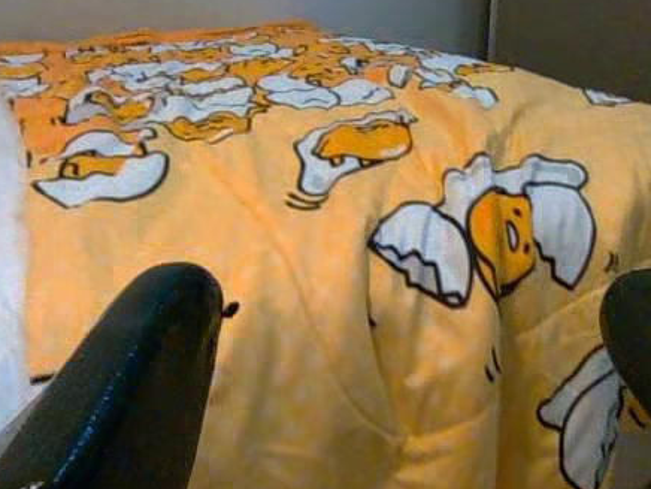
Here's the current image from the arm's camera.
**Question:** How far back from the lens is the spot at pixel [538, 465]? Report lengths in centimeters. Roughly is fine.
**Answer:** ~58 centimeters

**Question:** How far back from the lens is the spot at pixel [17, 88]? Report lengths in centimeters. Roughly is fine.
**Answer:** ~107 centimeters

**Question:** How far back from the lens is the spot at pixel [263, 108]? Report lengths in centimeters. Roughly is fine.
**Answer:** ~85 centimeters

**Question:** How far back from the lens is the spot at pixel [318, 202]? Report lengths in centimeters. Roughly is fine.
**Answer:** ~56 centimeters

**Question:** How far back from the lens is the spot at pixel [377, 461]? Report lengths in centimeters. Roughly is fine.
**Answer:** ~50 centimeters

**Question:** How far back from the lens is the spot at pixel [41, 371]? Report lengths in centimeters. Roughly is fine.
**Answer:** ~43 centimeters

